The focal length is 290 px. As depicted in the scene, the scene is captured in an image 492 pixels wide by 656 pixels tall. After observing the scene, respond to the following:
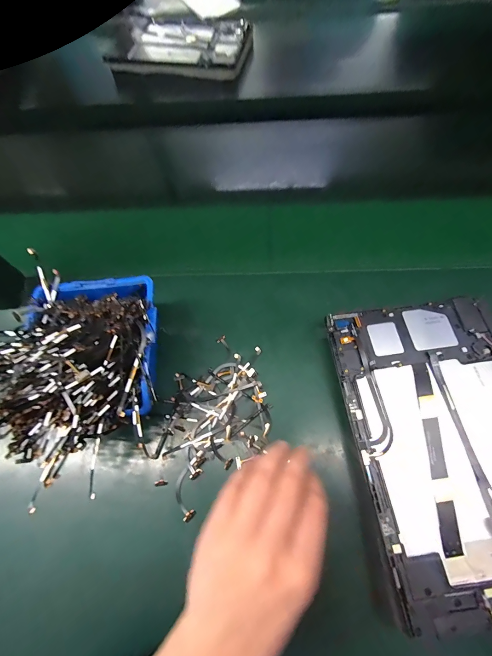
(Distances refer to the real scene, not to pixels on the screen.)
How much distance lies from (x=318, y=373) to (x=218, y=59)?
1.841 ft

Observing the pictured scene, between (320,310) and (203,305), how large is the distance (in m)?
0.13

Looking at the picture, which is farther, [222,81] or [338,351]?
[222,81]

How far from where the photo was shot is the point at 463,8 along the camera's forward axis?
2.098ft

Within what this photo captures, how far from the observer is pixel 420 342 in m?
0.28

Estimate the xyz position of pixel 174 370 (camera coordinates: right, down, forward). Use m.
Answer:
(-0.074, 0.044, 0.308)

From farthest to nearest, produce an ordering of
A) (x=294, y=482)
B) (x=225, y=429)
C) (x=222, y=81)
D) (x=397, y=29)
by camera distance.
(x=397, y=29) → (x=222, y=81) → (x=225, y=429) → (x=294, y=482)

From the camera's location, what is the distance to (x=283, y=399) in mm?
293

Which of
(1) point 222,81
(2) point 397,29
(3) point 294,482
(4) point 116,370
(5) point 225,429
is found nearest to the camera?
(3) point 294,482

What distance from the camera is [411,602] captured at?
20.4 cm

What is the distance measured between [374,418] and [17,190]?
2.157 feet

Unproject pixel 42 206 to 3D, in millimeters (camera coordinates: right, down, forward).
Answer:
(-379, -227, 549)

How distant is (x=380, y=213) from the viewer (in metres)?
0.40

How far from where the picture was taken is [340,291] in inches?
13.62

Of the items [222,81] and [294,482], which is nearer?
[294,482]

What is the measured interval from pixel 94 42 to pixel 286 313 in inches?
27.92

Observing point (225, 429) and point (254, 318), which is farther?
point (254, 318)

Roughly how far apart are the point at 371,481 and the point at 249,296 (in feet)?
0.70

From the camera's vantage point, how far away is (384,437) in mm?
252

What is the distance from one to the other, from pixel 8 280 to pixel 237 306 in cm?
25.0

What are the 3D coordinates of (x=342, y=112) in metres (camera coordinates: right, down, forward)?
(0.160, -0.358, 0.490)

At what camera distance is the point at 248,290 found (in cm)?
34.1

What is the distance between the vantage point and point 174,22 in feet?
1.87
